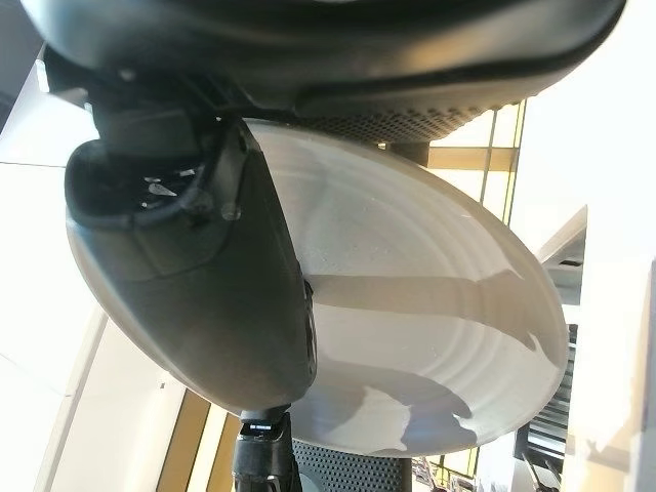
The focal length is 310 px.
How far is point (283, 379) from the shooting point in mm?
87

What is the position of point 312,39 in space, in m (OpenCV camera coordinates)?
(-0.002, -0.032, 0.046)

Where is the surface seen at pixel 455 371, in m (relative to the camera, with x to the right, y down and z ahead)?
(0.058, 0.053, 0.140)

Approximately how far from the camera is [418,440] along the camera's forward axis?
165 millimetres

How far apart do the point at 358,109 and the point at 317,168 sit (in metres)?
0.03

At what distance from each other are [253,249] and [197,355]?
3.2 cm

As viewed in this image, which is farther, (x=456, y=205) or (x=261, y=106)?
(x=456, y=205)

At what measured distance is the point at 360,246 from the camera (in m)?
0.12

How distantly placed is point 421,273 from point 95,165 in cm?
10.1

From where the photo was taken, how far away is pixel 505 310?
0.365 ft

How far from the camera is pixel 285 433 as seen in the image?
138mm

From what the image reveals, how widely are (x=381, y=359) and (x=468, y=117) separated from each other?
0.12 meters

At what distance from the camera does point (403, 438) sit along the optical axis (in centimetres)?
16.8

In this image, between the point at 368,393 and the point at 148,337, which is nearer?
the point at 148,337

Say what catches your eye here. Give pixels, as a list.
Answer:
- plate (410, 297)

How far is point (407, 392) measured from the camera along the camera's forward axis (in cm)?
16.0

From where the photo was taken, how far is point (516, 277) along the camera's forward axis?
0.10 meters
